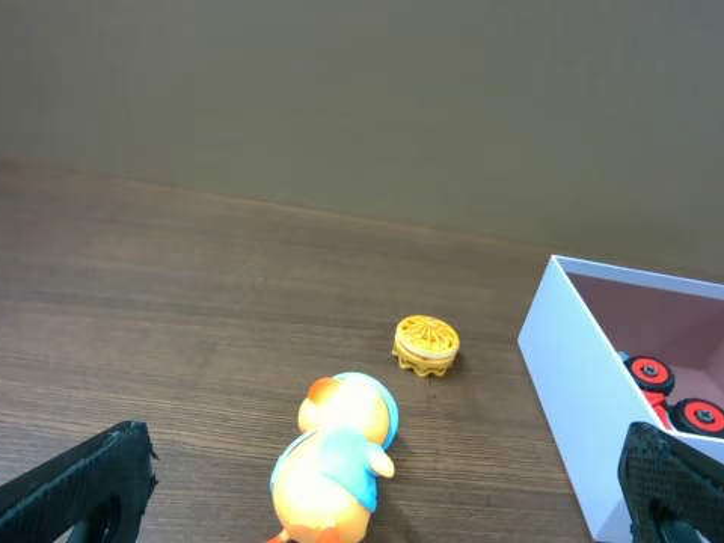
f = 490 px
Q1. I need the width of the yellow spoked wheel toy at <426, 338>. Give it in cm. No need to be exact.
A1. Best guess: 5 cm.

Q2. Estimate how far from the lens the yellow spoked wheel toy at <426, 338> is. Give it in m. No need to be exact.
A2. Approximately 0.38 m.

